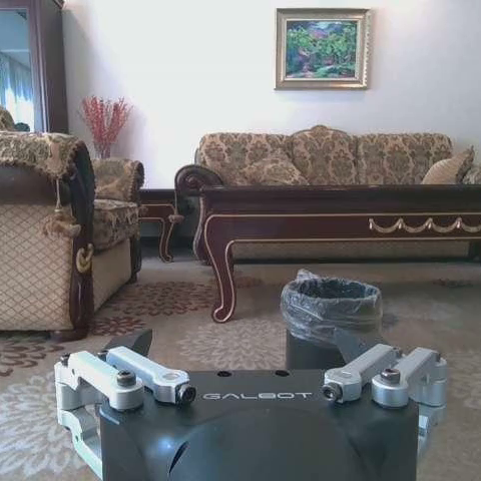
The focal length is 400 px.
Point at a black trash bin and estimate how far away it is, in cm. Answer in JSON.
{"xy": [319, 305], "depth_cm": 84.2}
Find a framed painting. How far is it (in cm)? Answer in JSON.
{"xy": [321, 42], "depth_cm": 330.9}
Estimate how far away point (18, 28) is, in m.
2.925
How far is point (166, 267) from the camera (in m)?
2.555
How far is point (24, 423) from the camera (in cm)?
84.0
